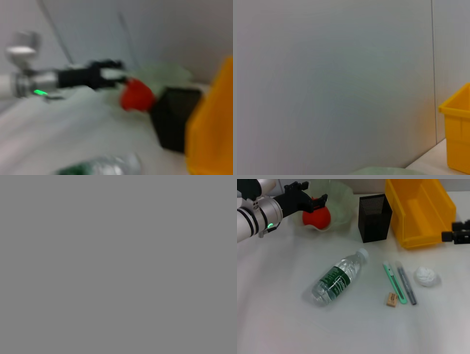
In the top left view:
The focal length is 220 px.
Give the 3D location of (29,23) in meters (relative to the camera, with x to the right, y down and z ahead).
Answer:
(-0.338, -0.243, 0.843)

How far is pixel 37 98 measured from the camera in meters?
0.893

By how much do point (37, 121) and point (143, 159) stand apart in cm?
43.3

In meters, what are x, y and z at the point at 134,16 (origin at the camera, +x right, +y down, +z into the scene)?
(0.044, -0.198, 0.616)

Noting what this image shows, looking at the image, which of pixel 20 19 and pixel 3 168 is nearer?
pixel 3 168

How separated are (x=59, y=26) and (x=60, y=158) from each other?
0.566 metres

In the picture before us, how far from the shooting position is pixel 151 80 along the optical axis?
0.640 m

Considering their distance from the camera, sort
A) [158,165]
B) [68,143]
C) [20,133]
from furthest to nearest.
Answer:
[20,133] → [68,143] → [158,165]

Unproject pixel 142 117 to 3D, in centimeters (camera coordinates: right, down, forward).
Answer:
(6.0, 7.4, 55.5)

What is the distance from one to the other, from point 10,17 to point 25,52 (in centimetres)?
41.1

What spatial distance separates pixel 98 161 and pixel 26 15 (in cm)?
62.9

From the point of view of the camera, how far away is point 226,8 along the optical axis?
446 millimetres

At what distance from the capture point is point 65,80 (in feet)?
1.626

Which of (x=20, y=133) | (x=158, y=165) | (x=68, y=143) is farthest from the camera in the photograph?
(x=20, y=133)

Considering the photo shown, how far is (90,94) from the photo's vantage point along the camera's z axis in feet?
2.494

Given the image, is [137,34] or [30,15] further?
[30,15]

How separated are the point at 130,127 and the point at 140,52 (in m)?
0.256

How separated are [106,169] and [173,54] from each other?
13.61 inches

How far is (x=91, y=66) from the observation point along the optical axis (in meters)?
0.512

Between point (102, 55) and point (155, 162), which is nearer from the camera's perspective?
point (155, 162)

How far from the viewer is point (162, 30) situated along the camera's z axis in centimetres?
58.3

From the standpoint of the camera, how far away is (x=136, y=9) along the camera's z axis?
0.596 metres

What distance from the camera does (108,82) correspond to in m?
0.513
